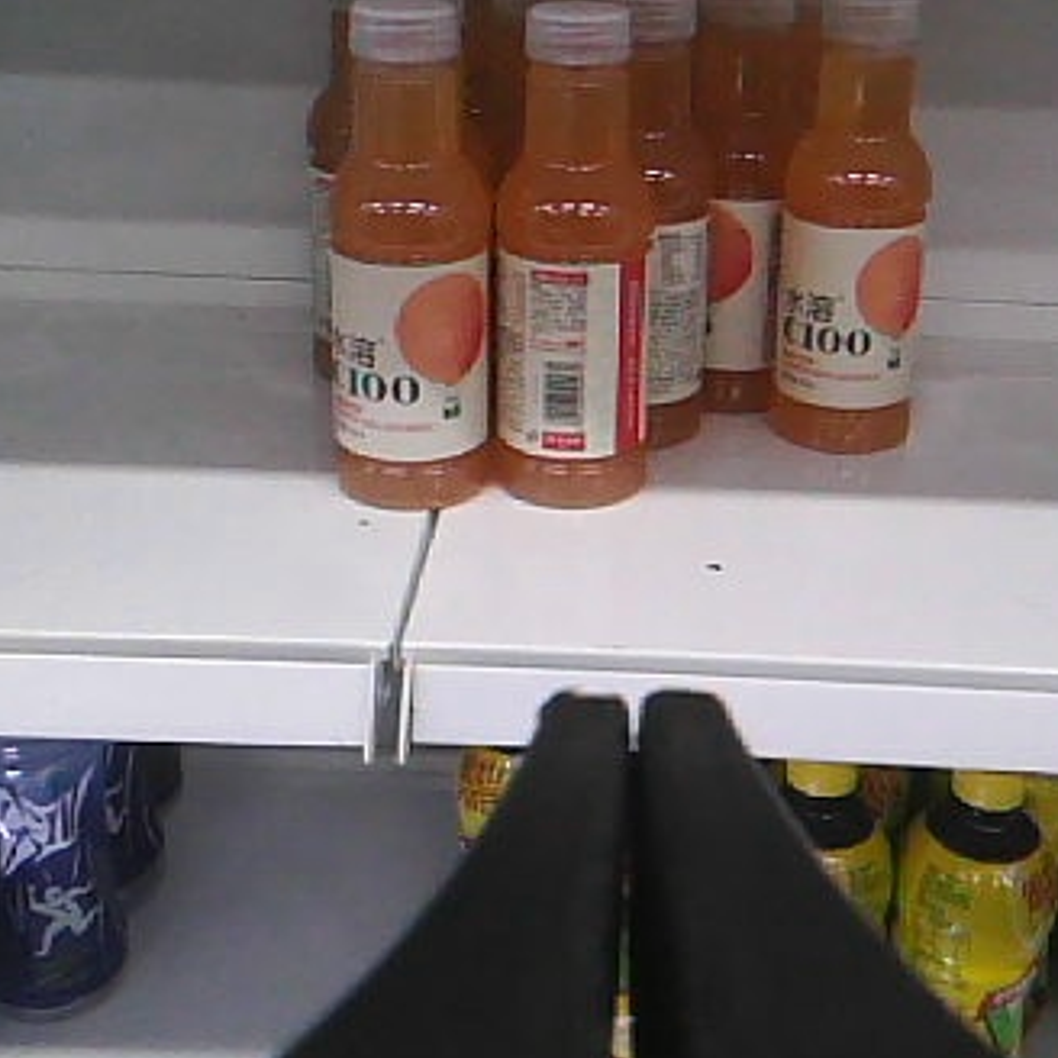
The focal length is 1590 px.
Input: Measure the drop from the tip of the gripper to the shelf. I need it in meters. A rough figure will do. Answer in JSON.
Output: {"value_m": 0.23}
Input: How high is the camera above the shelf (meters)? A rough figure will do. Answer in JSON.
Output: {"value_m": 0.30}
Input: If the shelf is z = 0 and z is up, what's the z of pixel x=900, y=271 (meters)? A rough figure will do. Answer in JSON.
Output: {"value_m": 0.08}
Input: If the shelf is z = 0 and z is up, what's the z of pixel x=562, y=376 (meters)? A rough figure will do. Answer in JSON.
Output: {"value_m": 0.06}
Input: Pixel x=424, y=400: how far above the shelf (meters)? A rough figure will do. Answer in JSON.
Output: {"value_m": 0.05}
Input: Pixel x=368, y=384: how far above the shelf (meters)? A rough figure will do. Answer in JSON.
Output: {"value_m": 0.05}
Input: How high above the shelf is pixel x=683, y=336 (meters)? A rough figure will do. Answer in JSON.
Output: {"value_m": 0.05}
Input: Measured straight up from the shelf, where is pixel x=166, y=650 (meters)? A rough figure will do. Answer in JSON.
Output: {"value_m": 0.00}
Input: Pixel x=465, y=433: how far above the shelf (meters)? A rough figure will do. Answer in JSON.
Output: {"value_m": 0.03}
